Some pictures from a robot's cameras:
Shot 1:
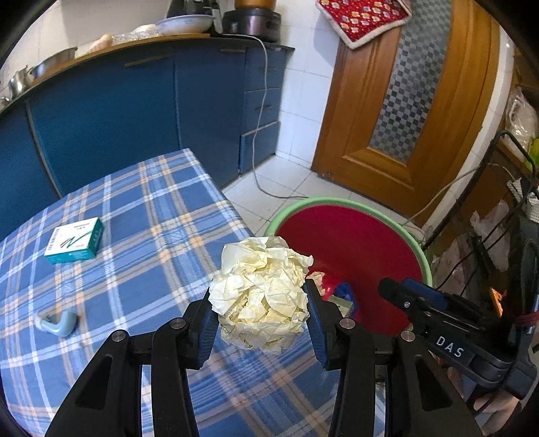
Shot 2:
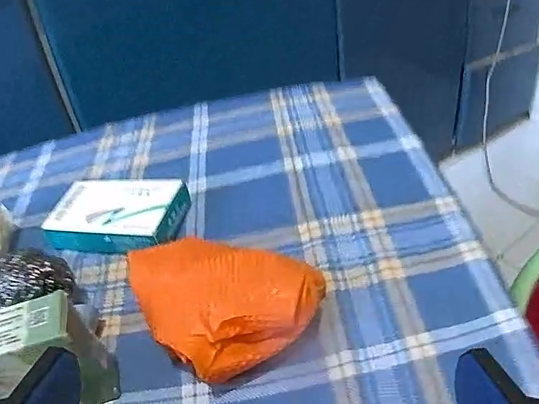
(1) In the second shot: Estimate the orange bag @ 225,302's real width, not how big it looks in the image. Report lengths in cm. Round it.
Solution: 8
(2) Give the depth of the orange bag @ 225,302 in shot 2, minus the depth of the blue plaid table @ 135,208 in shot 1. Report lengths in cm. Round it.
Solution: -5
